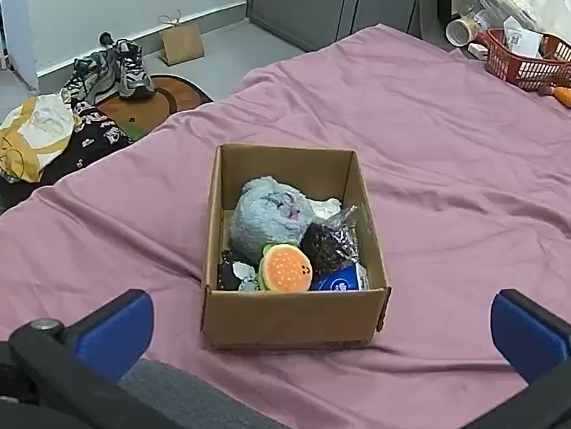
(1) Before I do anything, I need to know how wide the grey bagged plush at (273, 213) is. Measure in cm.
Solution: Roughly 7.0 cm
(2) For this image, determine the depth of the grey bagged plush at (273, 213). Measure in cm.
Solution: Roughly 49.4 cm
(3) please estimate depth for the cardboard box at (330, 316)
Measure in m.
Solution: Roughly 0.415 m
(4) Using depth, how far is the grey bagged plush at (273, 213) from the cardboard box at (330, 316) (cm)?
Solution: Roughly 12.5 cm
